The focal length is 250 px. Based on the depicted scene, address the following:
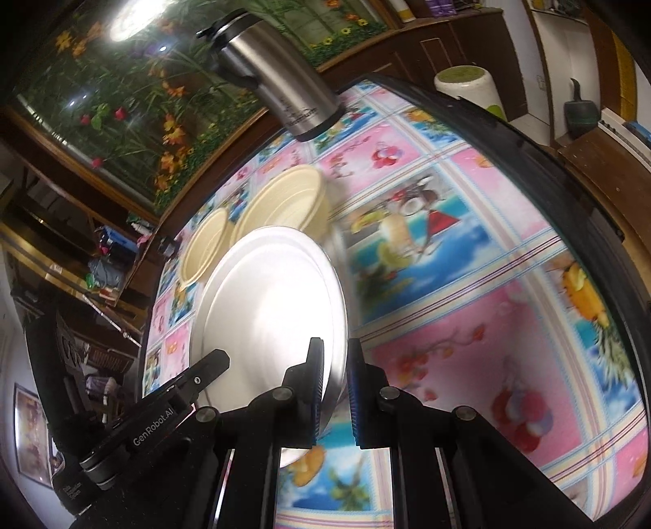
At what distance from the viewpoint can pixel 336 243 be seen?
26.1 cm

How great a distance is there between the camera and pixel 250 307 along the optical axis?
19.4 centimetres

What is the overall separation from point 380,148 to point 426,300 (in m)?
0.220

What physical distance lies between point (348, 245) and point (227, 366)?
160 millimetres

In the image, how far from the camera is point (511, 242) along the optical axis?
6.09 inches

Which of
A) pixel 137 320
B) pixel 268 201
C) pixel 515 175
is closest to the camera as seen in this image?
pixel 515 175

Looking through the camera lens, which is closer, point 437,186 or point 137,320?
point 437,186

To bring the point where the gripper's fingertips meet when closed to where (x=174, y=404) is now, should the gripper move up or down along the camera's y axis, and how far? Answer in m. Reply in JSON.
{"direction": "down", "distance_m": 0.037}

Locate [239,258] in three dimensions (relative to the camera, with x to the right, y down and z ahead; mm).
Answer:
(-70, -17, 181)

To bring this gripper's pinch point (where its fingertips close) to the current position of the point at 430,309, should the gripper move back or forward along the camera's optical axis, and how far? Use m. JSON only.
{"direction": "forward", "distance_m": 0.045}

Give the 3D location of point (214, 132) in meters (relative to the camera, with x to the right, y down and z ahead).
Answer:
(-0.635, -0.799, 1.068)

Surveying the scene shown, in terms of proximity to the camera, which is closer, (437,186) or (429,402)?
(429,402)

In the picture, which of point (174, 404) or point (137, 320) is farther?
point (137, 320)

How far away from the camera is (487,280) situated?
156 mm

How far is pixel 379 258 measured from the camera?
0.222 m

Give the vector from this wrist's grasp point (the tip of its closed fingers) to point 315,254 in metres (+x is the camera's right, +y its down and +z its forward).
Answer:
(-0.010, -0.050, 0.007)

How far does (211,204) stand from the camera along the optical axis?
0.597 m

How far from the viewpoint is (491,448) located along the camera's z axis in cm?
5.1

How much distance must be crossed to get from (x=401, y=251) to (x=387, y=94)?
0.353 m

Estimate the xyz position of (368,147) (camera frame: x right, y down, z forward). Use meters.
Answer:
(0.049, -0.184, 0.309)

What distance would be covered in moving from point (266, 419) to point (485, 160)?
269 millimetres

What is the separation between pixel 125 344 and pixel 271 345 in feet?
13.413

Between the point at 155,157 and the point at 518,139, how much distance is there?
1.606 metres

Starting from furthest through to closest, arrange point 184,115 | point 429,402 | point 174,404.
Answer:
point 184,115
point 429,402
point 174,404

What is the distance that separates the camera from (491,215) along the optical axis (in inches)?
6.79

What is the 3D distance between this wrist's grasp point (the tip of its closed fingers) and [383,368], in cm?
6.6

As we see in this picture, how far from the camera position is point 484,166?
193mm
